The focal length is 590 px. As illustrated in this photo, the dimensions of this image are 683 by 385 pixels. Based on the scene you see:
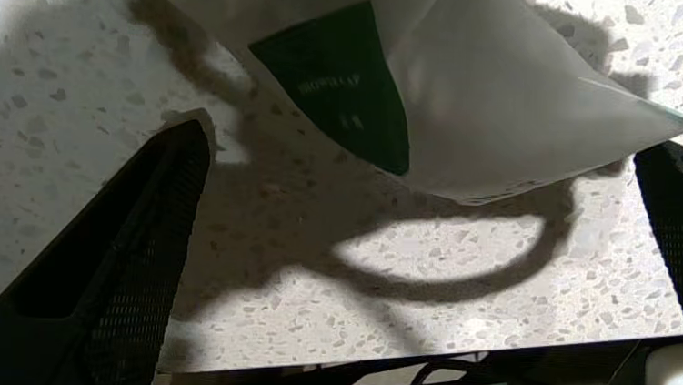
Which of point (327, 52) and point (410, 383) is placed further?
point (410, 383)

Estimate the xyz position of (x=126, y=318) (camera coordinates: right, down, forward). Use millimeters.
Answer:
(-33, 20, 94)

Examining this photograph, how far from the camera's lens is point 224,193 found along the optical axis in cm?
15.2

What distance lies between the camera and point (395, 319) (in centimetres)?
18.4

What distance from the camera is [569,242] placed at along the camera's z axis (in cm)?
16.4

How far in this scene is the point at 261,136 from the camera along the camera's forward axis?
141 mm

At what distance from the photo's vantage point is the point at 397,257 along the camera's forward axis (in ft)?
0.547

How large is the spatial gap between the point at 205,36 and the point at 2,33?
0.137 ft

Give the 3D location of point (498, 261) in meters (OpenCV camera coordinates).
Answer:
(0.046, 0.020, 0.168)

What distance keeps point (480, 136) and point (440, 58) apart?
0.049 feet

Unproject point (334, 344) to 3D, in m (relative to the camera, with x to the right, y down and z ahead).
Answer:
(-0.002, 0.049, 0.191)

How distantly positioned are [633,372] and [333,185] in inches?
9.14

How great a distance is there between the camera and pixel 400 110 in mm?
94

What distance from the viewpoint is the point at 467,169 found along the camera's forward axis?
0.339 ft

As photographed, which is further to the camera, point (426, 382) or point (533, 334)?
point (426, 382)

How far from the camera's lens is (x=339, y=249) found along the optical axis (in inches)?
6.49

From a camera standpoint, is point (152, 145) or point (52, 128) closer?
point (152, 145)

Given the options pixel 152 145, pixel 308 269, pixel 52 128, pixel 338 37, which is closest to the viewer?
pixel 338 37

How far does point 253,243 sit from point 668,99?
0.112 meters

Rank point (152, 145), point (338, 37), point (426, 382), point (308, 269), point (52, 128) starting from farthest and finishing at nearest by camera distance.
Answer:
point (426, 382) → point (308, 269) → point (52, 128) → point (152, 145) → point (338, 37)

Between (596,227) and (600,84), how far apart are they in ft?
0.247

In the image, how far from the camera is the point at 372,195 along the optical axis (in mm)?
153

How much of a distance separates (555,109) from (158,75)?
3.31 inches
